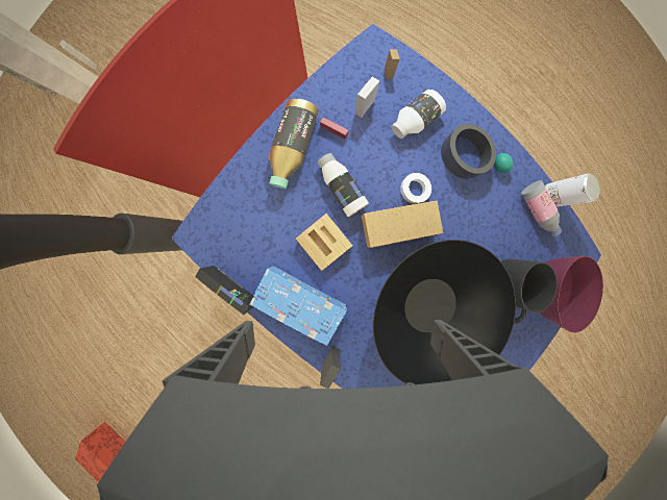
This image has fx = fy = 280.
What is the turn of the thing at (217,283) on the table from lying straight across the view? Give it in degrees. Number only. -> 35
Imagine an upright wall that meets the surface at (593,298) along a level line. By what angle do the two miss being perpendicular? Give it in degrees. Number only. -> 85
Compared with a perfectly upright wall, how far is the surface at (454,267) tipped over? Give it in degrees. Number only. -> 41
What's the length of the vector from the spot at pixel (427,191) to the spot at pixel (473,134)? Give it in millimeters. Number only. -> 152
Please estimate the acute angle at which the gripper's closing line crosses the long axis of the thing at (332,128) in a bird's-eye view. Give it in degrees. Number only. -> 30
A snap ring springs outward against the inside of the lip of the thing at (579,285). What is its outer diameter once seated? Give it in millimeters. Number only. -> 151
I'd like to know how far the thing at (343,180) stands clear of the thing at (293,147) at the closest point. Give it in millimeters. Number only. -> 23
